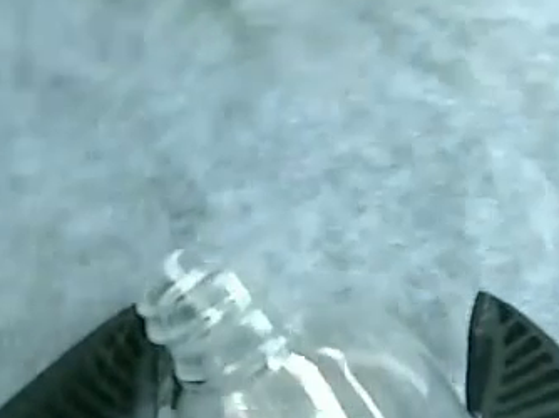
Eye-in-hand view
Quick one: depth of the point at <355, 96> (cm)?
11.7 cm

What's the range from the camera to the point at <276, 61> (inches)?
4.5 in

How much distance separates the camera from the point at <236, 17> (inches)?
4.3 in

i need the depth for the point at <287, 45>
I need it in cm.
11.3 cm

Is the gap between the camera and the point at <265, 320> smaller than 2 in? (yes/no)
No

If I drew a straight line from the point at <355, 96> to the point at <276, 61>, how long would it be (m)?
0.014 m

